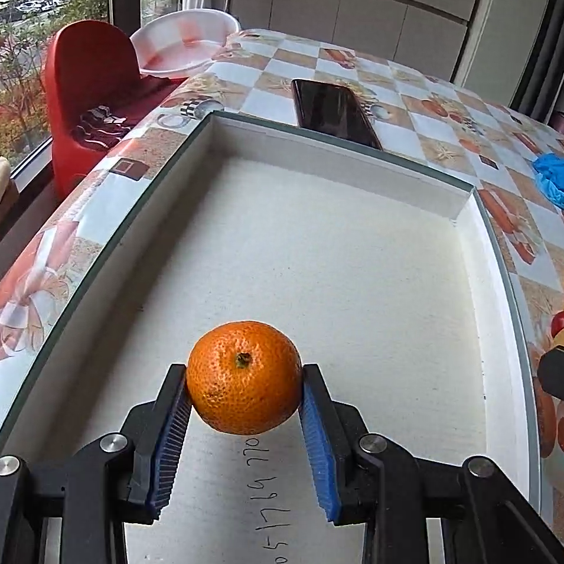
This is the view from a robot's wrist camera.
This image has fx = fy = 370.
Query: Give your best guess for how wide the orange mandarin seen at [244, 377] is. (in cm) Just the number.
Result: 3.6
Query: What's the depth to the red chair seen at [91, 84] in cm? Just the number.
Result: 74.4
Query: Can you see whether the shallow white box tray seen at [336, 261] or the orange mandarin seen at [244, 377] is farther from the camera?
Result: shallow white box tray
